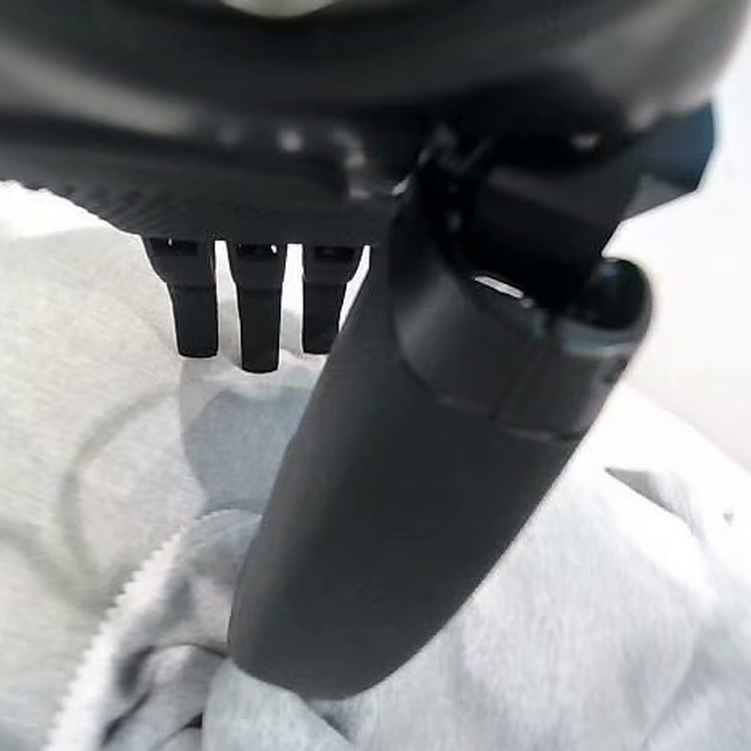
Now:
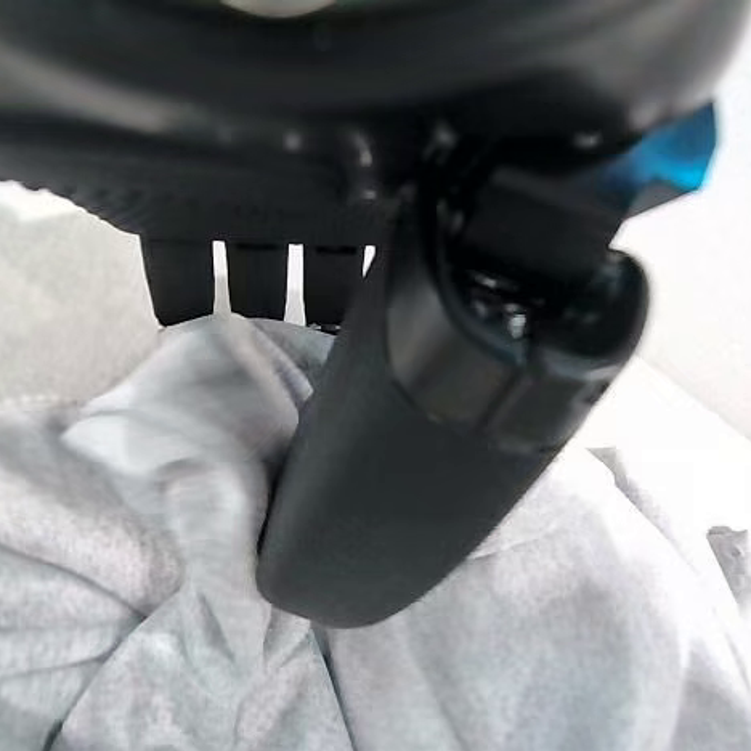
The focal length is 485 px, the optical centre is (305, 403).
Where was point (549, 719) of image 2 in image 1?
out of view
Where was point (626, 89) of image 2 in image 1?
on the gripper
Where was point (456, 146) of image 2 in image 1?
on the gripper
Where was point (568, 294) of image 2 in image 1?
on the gripper
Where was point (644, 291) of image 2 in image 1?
on the gripper
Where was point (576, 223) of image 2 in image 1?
on the gripper
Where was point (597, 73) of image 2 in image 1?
on the gripper
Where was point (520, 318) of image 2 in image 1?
on the gripper
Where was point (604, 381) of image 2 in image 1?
on the gripper
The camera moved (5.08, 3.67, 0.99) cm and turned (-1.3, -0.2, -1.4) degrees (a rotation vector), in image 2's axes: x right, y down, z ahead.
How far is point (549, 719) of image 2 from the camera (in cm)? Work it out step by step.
In image 1: out of view, so can't triangulate
Estimated depth ≈ 12.1 cm
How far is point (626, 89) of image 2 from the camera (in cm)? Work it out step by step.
In image 1: it moves with the camera, so can't triangulate
Estimated depth ≈ 4.6 cm
